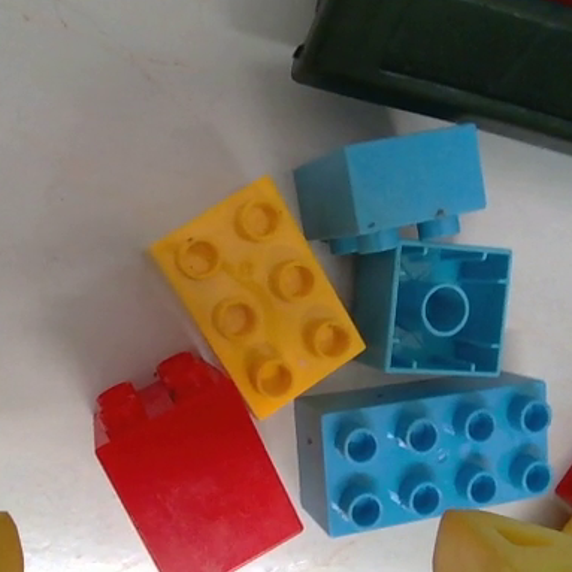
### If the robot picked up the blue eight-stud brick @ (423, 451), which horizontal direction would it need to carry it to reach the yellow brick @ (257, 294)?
Left.

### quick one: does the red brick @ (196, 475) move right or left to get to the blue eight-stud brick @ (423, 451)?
Right.

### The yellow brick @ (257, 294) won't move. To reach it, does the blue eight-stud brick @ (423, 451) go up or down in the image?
Up.

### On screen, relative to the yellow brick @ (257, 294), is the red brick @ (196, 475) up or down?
Down.

